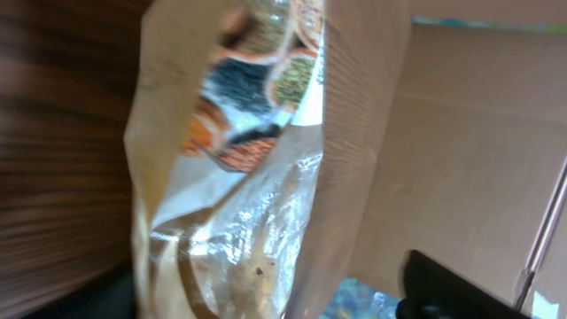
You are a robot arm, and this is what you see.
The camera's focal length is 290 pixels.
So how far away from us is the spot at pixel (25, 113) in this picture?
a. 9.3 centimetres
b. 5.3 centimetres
a
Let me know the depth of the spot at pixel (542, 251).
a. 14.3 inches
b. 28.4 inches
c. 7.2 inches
b
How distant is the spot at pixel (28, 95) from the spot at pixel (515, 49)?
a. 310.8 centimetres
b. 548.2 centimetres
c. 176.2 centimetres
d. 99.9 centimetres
d
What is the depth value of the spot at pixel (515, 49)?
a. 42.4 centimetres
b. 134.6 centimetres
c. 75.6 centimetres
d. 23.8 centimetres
c
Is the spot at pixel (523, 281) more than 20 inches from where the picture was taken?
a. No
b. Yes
b
